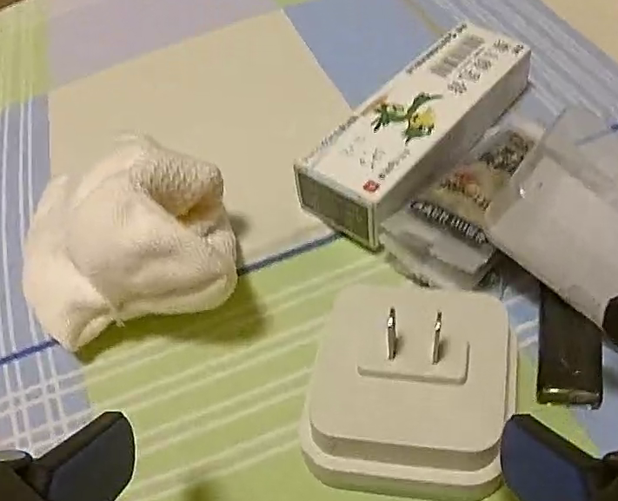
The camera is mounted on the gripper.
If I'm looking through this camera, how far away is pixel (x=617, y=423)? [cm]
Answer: 19.1
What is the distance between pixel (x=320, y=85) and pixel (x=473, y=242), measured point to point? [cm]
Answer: 13.5
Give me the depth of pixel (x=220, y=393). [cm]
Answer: 21.6
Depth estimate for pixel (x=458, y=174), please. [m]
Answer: 0.243
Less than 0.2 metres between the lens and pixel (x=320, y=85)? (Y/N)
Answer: N
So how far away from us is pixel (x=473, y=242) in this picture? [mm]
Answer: 221
